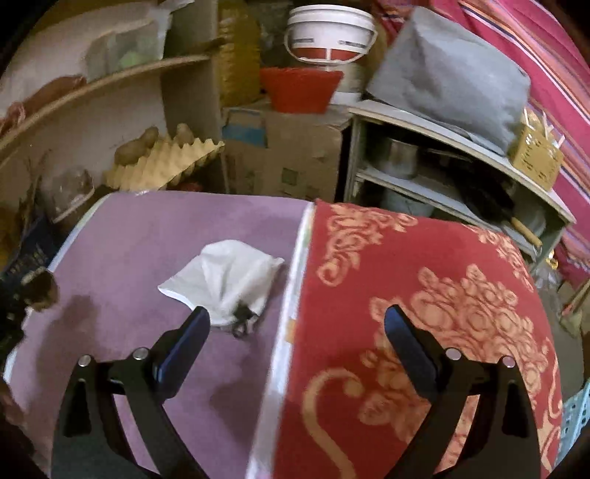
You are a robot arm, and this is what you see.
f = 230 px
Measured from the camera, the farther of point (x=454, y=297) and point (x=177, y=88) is point (x=177, y=88).
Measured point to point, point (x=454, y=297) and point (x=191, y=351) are 224 millimetres apart.
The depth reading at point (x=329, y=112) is 545 millimetres.
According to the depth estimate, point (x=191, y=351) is 86 millimetres from the camera.
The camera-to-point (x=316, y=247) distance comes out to 215 millimetres.
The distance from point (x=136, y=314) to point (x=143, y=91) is 707 millimetres.
